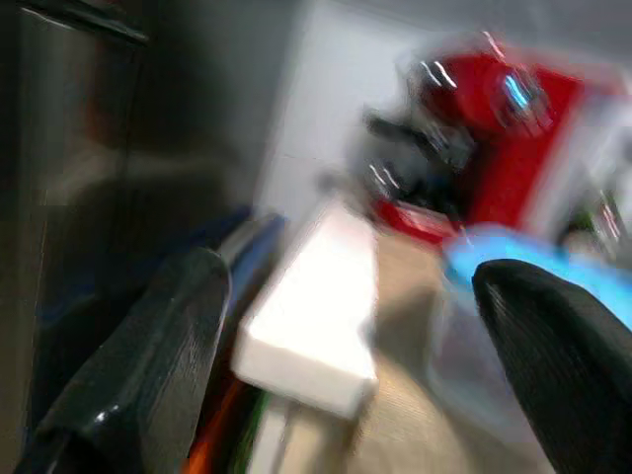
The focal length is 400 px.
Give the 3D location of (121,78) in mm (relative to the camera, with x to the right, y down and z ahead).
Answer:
(-122, -100, 249)

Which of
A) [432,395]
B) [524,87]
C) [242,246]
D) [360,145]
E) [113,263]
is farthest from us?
[360,145]

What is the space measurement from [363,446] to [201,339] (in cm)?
20.0

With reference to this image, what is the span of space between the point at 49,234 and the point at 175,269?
0.648 feet

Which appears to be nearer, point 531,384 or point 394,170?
point 531,384

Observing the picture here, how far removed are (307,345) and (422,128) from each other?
459 millimetres

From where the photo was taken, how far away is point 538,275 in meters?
0.082

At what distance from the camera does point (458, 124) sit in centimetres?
53.9

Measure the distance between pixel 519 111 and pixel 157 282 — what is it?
52.6 cm

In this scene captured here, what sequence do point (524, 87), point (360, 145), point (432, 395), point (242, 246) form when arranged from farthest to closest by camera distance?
point (360, 145) > point (242, 246) > point (524, 87) > point (432, 395)

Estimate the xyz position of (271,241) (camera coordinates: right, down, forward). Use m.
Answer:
(-0.079, 0.006, 0.680)

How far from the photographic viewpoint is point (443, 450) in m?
0.231

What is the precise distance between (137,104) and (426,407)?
0.269 m

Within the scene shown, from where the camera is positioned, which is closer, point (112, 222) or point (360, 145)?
point (112, 222)

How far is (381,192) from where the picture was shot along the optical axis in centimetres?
59.3

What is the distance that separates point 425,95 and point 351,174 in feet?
0.824

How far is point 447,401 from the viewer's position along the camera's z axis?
232mm

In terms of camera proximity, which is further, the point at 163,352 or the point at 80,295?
the point at 80,295

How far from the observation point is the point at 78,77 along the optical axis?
0.216m

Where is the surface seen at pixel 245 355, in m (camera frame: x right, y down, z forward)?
(-0.043, 0.070, 0.240)

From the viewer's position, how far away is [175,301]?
71 mm

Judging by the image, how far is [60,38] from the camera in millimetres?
199

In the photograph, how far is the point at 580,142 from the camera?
49.6 centimetres
